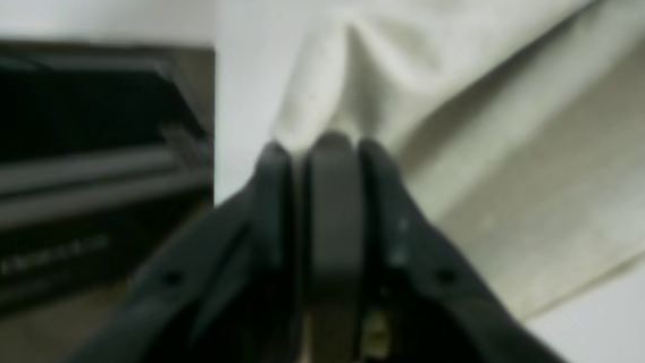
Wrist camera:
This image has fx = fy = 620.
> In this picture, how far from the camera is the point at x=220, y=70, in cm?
34 cm
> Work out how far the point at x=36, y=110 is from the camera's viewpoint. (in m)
1.10 m
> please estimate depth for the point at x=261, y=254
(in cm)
9 cm
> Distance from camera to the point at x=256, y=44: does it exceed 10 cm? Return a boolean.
true
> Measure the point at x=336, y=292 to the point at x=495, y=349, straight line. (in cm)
3 cm
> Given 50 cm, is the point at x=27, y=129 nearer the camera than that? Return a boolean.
false
